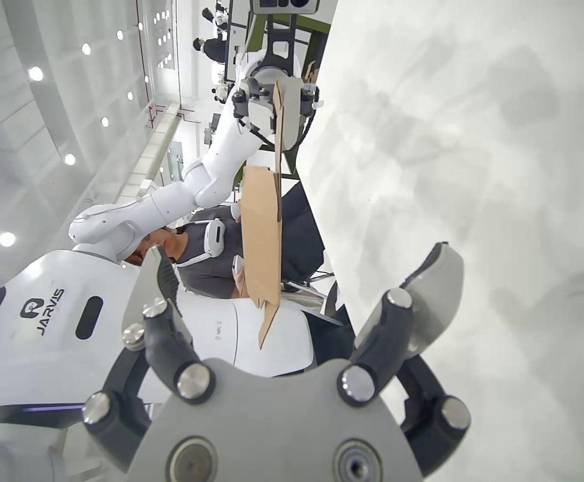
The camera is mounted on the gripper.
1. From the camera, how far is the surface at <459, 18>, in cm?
19.8 cm
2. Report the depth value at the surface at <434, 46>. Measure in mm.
230 mm
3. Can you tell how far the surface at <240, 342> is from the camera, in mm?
440 mm
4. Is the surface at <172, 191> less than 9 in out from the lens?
Nope
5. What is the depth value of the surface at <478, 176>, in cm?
19.1 cm
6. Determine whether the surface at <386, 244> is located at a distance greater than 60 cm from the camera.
Nope
